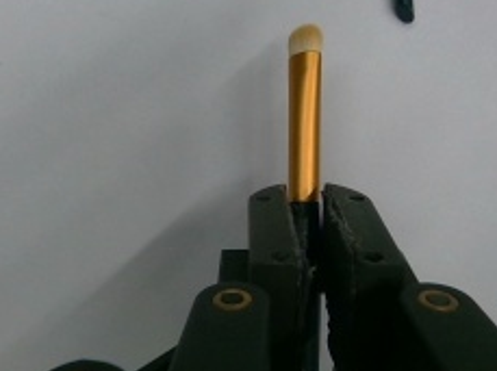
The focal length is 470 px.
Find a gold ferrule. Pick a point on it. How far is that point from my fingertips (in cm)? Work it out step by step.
Where the fingertips would meet: at (304, 226), depth: about 11.4 cm
Gold ferrule: at (304, 59), depth: about 9.1 cm
Forward = object depth - fingertip depth = 9.1 - 11.4 = -2.3 cm
Right of the fingertips: about -0.2 cm
Down from the fingertips: about -3.4 cm
Straight-line distance = sqrt(forward^2 + right^2 + down^2) = sqrt((-2.3)^2 + (-0.2)^2 + (-3.4)^2) = 4.1 cm
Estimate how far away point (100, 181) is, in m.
0.125
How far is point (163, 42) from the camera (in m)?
0.133
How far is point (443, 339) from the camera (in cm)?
6.3
